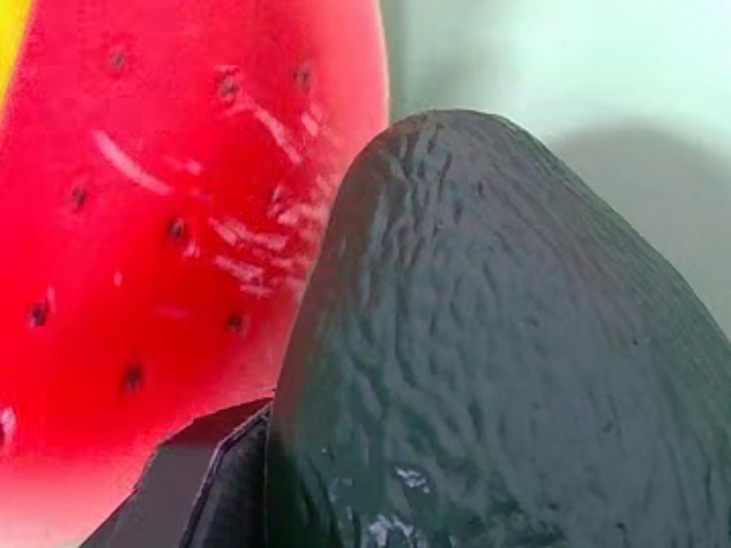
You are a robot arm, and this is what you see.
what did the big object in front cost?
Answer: The photo doesn't show what it cost, so I can't tell.
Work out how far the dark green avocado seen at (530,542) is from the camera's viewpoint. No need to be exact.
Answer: The scene depth at the dark green avocado seen at (530,542) is 6 centimeters.
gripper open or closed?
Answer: Can't tell, too little of it shows.
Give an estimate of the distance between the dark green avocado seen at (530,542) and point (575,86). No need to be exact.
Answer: Taking depth into account, the dark green avocado seen at (530,542) and point (575,86) are 9 centimeters apart.
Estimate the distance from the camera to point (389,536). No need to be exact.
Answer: Point (389,536) is at a depth of 6 centimeters.
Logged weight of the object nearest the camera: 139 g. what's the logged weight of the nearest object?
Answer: It's logged at 139 g.
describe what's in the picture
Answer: A close-up of a bumpy dark green avocado-like object in front of a glossy red item with dark seed-like spots, with a black angular part at the bottom and a pale greenish background.
